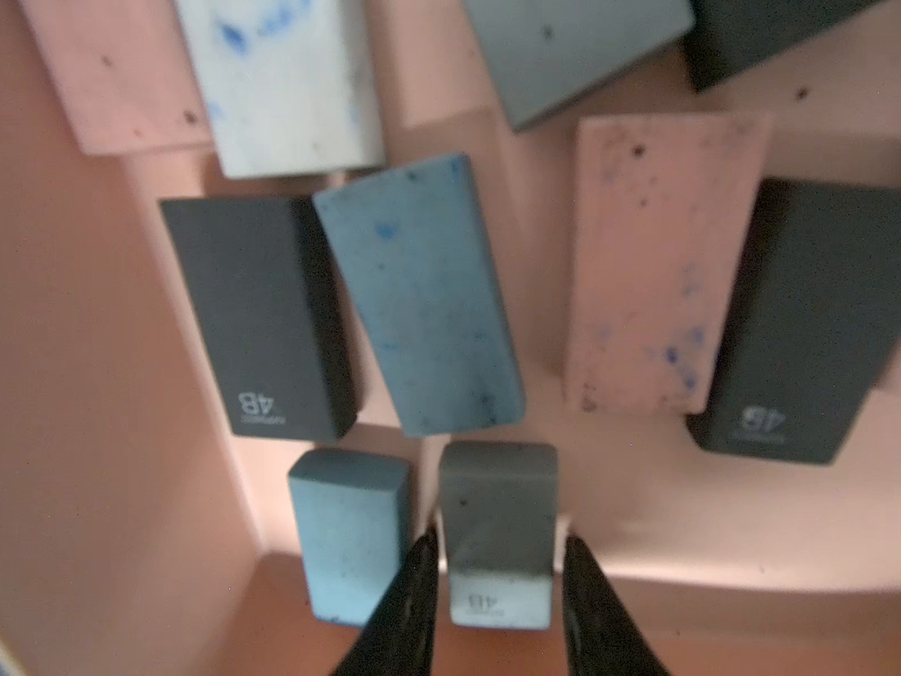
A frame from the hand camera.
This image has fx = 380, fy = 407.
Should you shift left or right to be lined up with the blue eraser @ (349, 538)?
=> Going by the photo, left.
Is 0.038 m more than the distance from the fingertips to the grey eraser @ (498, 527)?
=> Yes.
